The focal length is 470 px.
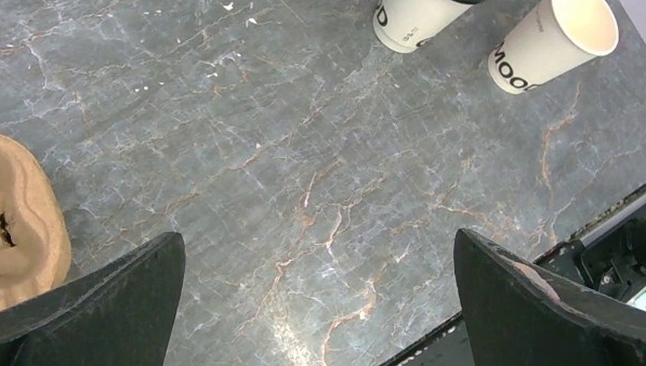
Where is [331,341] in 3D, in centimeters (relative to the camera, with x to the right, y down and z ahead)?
(0.7, 12.9, 38.0)

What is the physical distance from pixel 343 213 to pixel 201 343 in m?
0.16

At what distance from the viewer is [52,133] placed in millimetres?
350

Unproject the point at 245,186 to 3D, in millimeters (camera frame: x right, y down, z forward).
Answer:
(-65, 3, 393)

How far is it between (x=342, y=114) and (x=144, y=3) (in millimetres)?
203

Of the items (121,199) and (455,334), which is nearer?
(121,199)

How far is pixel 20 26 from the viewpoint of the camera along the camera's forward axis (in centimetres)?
36.5

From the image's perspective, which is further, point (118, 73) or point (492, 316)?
point (118, 73)

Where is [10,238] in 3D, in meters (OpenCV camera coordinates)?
(-0.203, 0.036, 0.301)

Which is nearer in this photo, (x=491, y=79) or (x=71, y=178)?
(x=71, y=178)

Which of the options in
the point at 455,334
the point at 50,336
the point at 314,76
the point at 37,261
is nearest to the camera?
the point at 50,336

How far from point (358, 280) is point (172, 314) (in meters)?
0.28

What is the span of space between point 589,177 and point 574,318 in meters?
0.55

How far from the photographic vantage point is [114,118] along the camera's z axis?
37.0cm

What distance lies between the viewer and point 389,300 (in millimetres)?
411

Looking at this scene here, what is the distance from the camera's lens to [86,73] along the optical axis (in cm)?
37.3

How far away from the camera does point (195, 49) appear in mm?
415

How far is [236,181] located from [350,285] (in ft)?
0.43

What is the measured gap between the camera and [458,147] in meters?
0.49

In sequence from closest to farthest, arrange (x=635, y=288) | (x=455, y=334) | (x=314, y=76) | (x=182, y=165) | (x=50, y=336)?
(x=50, y=336) → (x=182, y=165) → (x=455, y=334) → (x=314, y=76) → (x=635, y=288)

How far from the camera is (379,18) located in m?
0.48

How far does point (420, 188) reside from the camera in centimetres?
45.9

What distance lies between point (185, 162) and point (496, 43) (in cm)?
40.3
